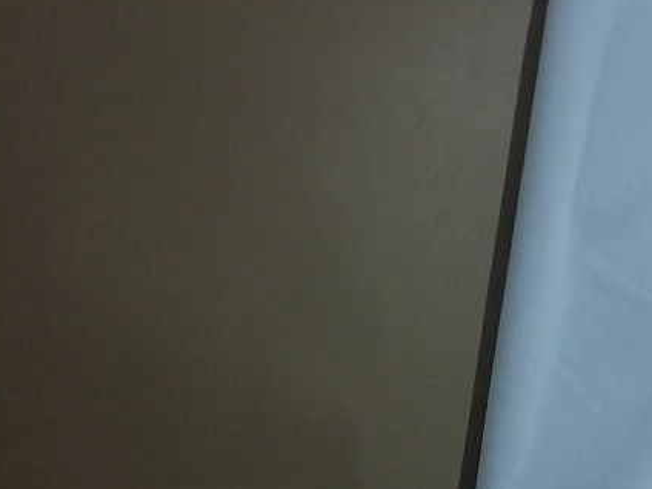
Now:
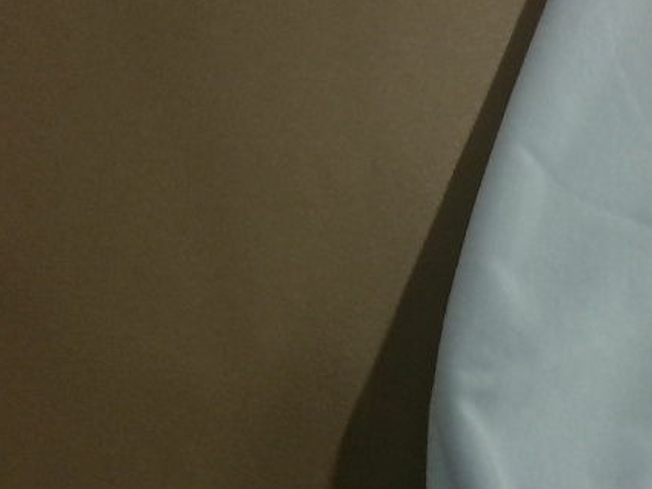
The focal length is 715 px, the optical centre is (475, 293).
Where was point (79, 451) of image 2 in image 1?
out of view
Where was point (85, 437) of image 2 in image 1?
out of view
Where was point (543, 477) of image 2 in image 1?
out of view
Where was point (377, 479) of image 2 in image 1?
out of view
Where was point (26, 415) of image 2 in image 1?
out of view
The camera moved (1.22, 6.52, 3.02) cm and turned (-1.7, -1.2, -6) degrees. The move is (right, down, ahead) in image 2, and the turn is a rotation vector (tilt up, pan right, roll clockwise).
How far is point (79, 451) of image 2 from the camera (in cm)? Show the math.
Same point in image 1: out of view, so can't triangulate
Estimated depth ≈ 14.5 cm
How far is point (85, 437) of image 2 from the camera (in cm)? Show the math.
Same point in image 1: out of view, so can't triangulate
Estimated depth ≈ 14.6 cm
